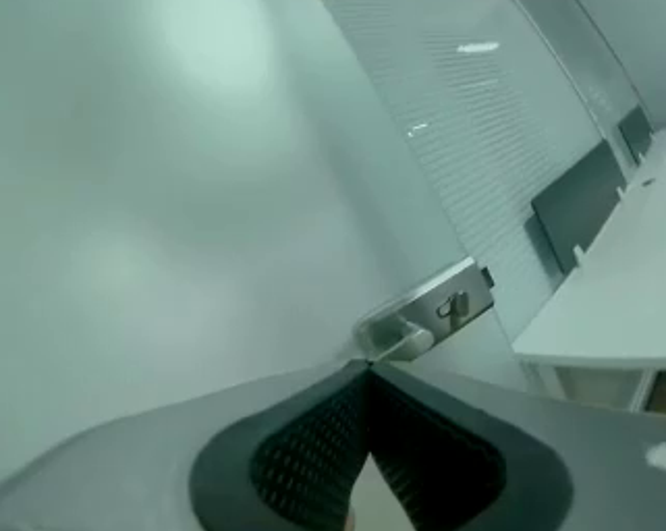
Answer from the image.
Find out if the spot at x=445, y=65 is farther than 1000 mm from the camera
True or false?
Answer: false
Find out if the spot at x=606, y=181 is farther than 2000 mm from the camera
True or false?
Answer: false
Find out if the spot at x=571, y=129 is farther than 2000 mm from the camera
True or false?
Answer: false
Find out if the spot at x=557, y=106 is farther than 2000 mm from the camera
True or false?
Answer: false
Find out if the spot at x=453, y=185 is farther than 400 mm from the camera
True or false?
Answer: true
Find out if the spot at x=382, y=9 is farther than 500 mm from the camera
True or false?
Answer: true
